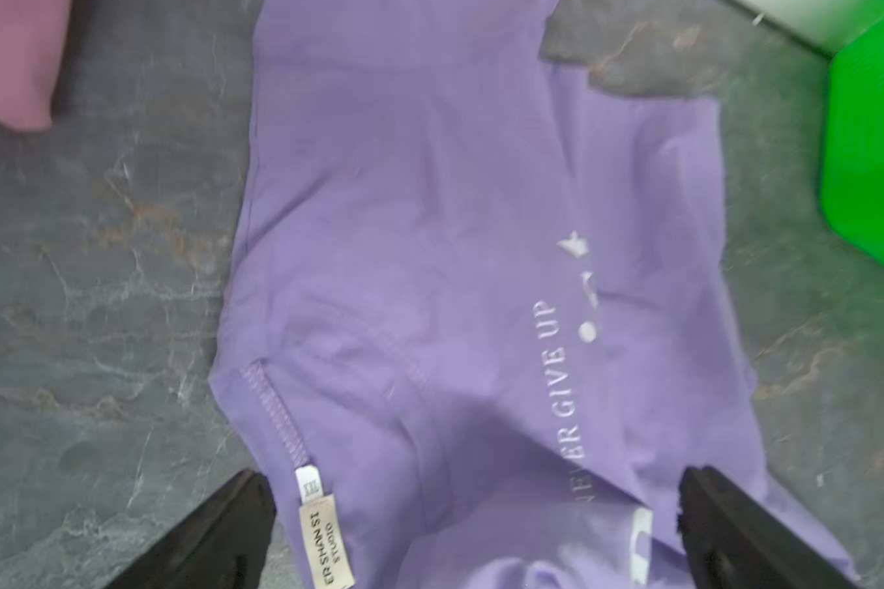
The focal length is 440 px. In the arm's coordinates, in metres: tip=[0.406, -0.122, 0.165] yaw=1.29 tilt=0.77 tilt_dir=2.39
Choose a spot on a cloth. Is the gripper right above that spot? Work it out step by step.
Cloth: at (480, 339)
Where the gripper would land: (358, 396)
Error right in the image ≈ 0.071 m
Error up in the image ≈ 0.027 m
Image right, in the arm's axes = (cos(yaw), sin(yaw)) = (cos(1.29), sin(1.29)) = (0.277, 0.961)
Image up, in the arm's axes = (-sin(yaw), cos(yaw)) = (-0.961, 0.277)
Move = error right · image right + error up · image up = 0.071 · (0.277, 0.961) + 0.027 · (-0.961, 0.277) = (-0.006, 0.076) m
New position = tip + move = (0.406, -0.122) + (-0.006, 0.076) = (0.400, -0.046) m
Length of the move = √((-0.006)² + 0.076²) = 0.076 m
Lined up (within 0.02 m)? 0.076 ≥ 0.02, so no
